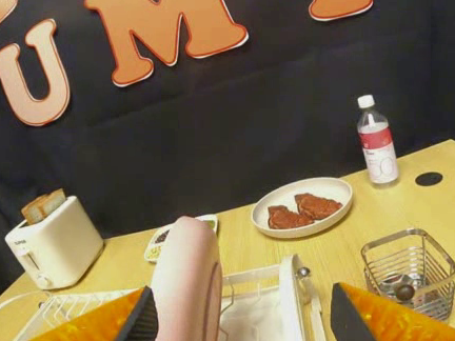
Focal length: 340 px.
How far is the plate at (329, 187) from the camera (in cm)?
64.7
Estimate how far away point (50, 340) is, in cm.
8.9
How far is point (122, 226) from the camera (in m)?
0.93
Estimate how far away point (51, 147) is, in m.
0.89
